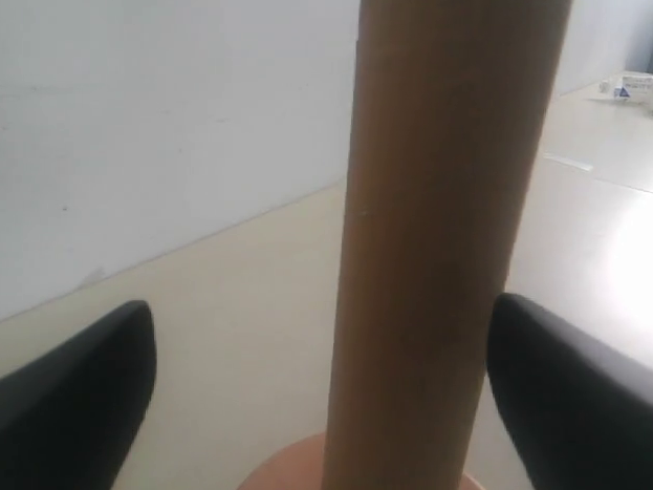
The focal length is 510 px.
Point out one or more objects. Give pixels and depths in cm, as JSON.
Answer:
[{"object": "tube", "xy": [445, 242], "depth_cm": 12.7}]

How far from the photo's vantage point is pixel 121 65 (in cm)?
35.1

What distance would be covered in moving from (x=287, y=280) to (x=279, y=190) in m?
0.14

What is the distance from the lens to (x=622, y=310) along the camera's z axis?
0.41 metres

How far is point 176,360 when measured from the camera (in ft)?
1.08

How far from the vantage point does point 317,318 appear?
378mm

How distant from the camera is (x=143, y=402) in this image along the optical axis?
11.3cm

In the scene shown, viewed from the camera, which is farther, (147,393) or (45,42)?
(45,42)

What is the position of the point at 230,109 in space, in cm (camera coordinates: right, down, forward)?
(-8.3, -11.6, 43.9)

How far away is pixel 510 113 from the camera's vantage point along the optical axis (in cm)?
11.2

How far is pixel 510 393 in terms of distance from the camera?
0.11m

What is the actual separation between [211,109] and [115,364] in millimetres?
357

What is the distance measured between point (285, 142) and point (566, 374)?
0.45 metres

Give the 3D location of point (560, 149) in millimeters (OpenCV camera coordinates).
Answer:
(365, -149, 808)

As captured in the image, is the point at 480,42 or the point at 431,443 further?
the point at 431,443

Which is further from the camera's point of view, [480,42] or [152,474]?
[152,474]

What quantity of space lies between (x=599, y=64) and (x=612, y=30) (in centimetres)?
9.8

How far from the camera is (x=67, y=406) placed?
8.0 centimetres
